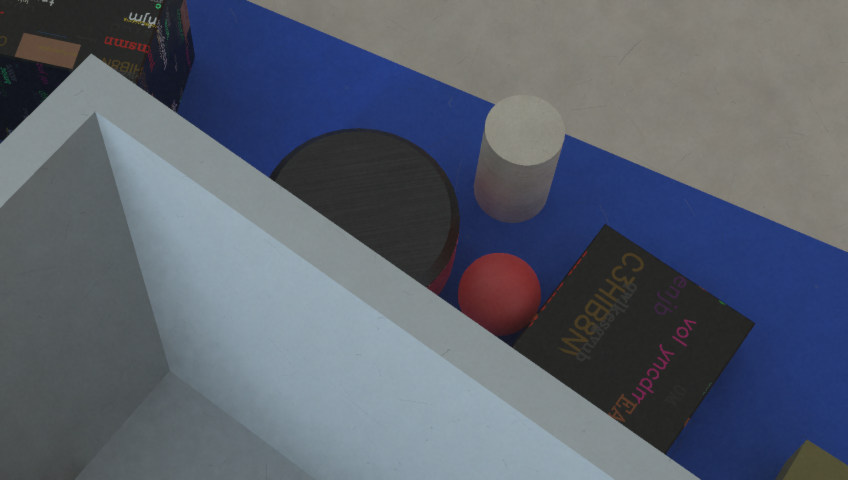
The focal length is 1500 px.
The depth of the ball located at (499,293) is 61.6 cm.
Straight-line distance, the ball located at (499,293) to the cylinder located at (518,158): 5.6 cm.
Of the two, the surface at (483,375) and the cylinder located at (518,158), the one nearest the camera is the surface at (483,375).
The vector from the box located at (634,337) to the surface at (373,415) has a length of 16.6 cm.
